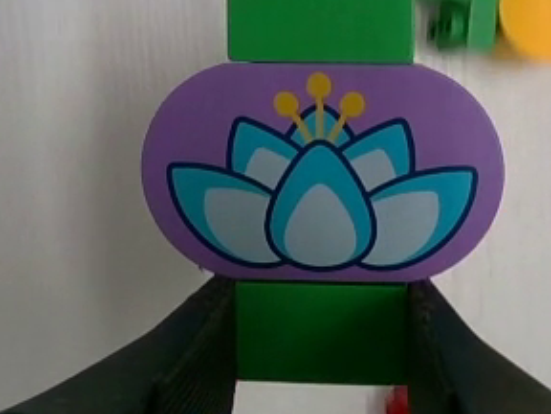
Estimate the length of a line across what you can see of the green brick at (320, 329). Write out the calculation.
Actual span ≈ 1.8 cm
Edges: (319, 382), (321, 284)
Span in the image = √((321 - 319)² + (382 - 284)²) = 98 px
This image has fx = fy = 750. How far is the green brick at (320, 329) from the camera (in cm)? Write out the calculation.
Depth = focal length × actual span / span in the image = 750 × 1.8 / 98 = 13.8 cm
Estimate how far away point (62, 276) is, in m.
0.258
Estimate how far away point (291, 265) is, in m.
0.132
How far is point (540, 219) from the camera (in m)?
0.294
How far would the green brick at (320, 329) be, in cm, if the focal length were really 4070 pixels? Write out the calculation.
Depth = focal length × actual span / span in the image = 4070 × 1.8 / 98 = 74.8 cm
